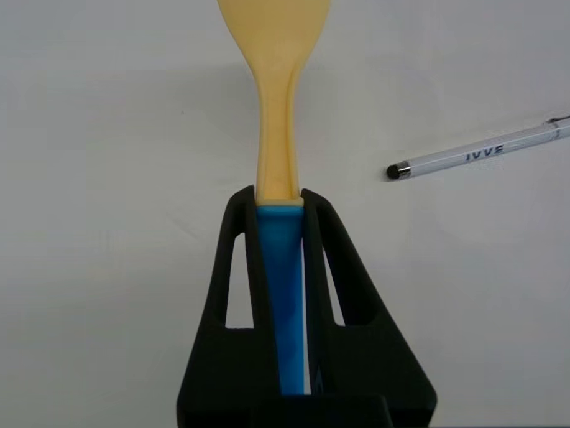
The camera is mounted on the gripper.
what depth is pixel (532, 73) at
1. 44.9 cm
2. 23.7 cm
2. 23.7 cm
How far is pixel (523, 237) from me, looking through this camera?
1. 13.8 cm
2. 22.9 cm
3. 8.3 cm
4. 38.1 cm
2. 22.9 cm
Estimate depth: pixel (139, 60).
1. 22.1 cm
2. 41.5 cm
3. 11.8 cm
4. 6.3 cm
1. 22.1 cm
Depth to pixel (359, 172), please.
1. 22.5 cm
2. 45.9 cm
1. 22.5 cm
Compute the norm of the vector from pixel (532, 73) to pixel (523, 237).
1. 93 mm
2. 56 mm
1. 93 mm
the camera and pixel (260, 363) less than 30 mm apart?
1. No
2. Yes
1. No
